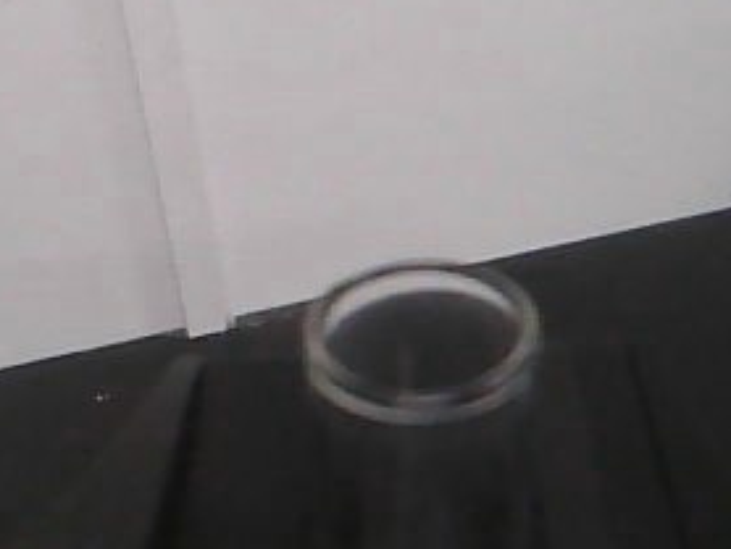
Query: Order point (506, 524) and point (130, 340) by distance to the camera: which is closest?
A: point (506, 524)
B: point (130, 340)
Result: A
Query: Looking at this photo, is point (411, 292) farther from the camera than point (485, 187)?
A: No
B: Yes
Result: A
Query: What's the range from the camera to point (190, 447)?
A: 6cm
B: 11cm
C: 4cm
D: 17cm
Result: B
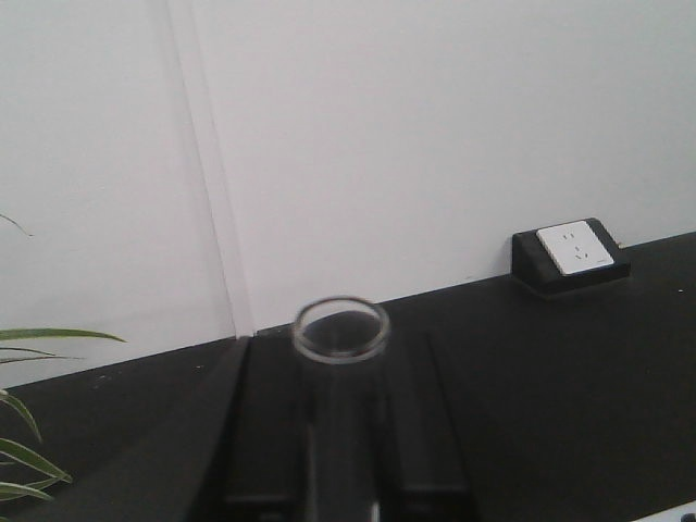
Query: Order point (563, 294) and point (145, 420) by distance to the camera: which is closest?
A: point (145, 420)
B: point (563, 294)
Result: A
Query: Looking at this photo, is the white socket near (576, 248) farther from the camera than point (97, 117)?
A: Yes
B: No
Result: A
Query: What's the range from the camera to point (606, 244)?
A: 83cm
B: 150cm
Result: A
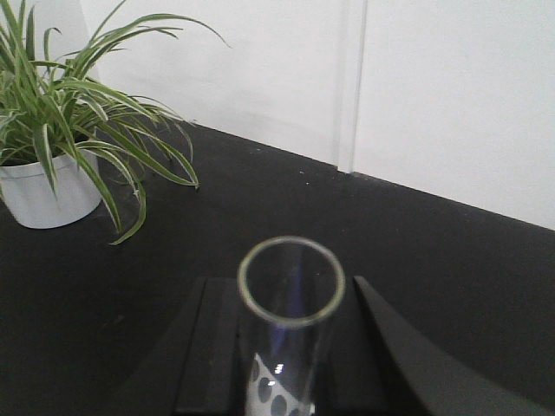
Query: Order point (48, 318) and point (131, 231) by distance to the camera: which is closest?
A: point (131, 231)
B: point (48, 318)
Result: B
Query: Looking at this photo, is point (425, 165) farther from the camera than point (234, 264)?
A: Yes
B: No
Result: A
Query: What's the range from the camera to the potted spider plant near (52, 113)?
A: 58cm
B: 108cm
C: 200cm
Result: A
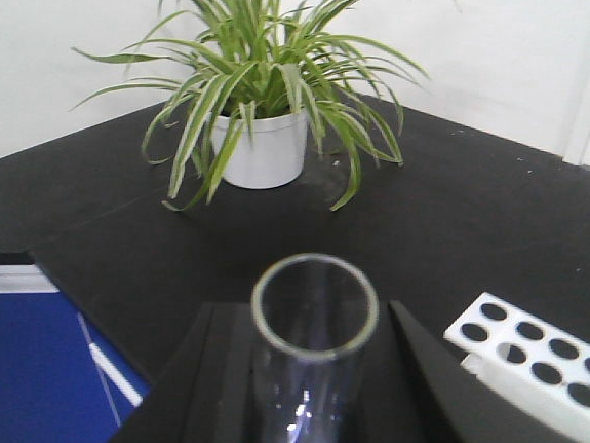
Query: Order point (554, 67) and the tube near (311, 406) by distance to the camera: which is closest?
A: the tube near (311, 406)
B: point (554, 67)
Result: A
Query: Looking at this photo, is point (115, 12) farther from the camera than point (193, 135)?
A: Yes
B: No
Result: A
Query: What's the range from the camera to point (83, 393)?
A: 297cm
B: 91cm
C: 51cm
D: 165cm
Result: B
